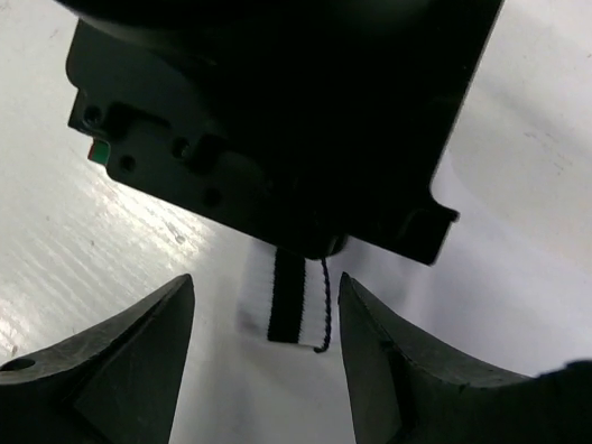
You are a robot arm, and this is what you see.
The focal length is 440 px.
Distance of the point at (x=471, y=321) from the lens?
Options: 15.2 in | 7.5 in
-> 7.5 in
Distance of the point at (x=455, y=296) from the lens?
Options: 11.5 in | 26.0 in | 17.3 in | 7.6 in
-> 7.6 in
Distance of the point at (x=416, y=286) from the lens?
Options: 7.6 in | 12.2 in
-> 7.6 in
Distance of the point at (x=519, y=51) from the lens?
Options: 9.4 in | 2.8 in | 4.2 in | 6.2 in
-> 9.4 in
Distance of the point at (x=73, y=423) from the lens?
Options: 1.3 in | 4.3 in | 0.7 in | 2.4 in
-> 2.4 in
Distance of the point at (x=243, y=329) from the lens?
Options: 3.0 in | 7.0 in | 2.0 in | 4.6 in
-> 7.0 in
